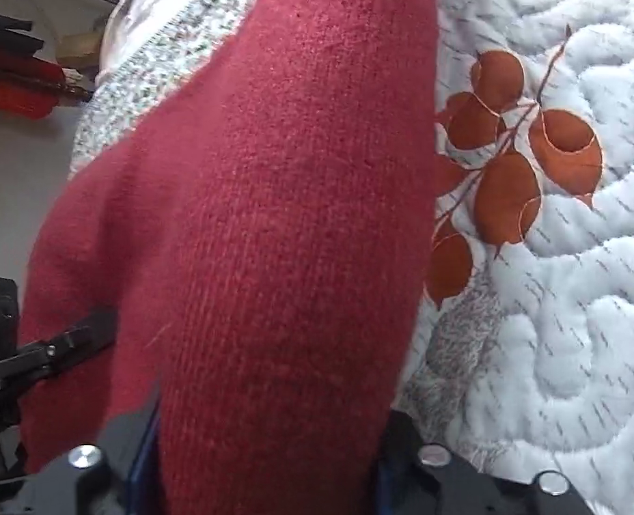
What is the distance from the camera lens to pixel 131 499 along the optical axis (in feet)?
0.218

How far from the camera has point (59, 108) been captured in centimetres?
181.6

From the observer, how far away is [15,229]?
1.696 metres

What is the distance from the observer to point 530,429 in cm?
9.2

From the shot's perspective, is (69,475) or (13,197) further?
(13,197)

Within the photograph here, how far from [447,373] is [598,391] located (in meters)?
0.045

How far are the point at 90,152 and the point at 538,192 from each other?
1.785 feet

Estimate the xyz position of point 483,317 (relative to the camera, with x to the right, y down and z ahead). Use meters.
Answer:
(0.046, 0.016, 0.109)

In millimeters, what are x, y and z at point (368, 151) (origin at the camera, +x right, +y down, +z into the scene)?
(12, -23, 92)

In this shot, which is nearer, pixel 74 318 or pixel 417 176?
pixel 417 176

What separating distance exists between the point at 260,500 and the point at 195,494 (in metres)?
0.014

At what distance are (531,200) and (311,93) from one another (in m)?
0.065

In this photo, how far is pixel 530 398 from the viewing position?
0.309ft

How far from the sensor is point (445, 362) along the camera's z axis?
0.375 feet

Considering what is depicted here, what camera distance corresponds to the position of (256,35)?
0.360ft

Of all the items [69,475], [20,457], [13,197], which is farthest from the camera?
[13,197]

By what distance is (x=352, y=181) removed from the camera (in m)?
0.089

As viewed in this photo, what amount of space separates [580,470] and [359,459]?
57 millimetres

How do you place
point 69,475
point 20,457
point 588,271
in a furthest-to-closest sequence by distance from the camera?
point 20,457 → point 588,271 → point 69,475

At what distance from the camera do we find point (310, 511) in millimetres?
76

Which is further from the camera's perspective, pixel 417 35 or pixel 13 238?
pixel 13 238

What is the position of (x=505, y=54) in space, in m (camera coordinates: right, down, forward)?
(0.063, -0.065, 0.116)

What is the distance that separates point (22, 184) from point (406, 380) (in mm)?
2214
